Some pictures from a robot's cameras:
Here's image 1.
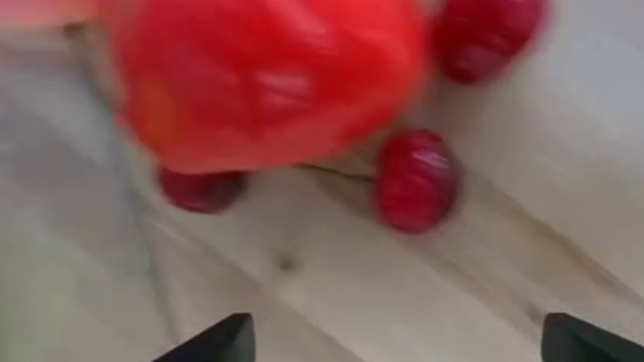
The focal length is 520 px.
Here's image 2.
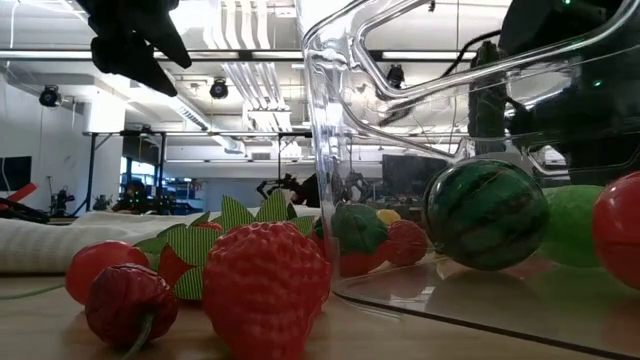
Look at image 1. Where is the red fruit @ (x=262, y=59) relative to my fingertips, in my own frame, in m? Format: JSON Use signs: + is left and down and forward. {"left_m": 0.025, "down_m": -0.055, "forward_m": -0.016}
